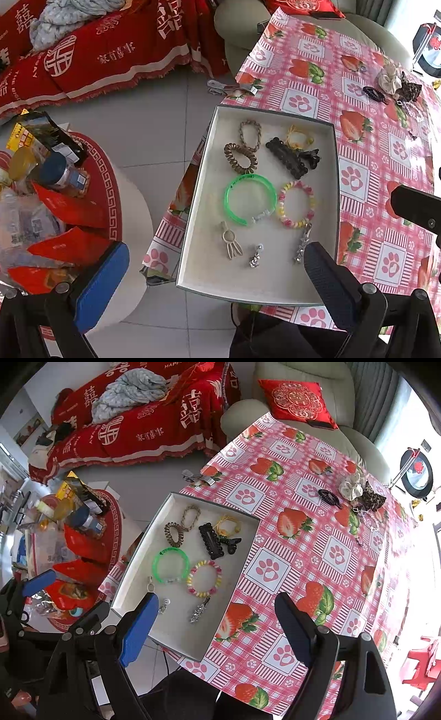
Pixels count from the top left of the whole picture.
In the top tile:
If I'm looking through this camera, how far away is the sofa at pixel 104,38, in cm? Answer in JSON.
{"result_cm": 78.2}

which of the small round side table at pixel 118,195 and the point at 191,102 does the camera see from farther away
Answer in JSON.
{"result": "point at 191,102"}

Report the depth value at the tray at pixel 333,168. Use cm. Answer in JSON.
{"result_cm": 30.7}

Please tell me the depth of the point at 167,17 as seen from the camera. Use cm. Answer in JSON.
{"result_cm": 71.9}

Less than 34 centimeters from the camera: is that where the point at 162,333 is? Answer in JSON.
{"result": false}

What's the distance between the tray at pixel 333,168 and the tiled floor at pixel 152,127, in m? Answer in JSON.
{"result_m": 0.930}

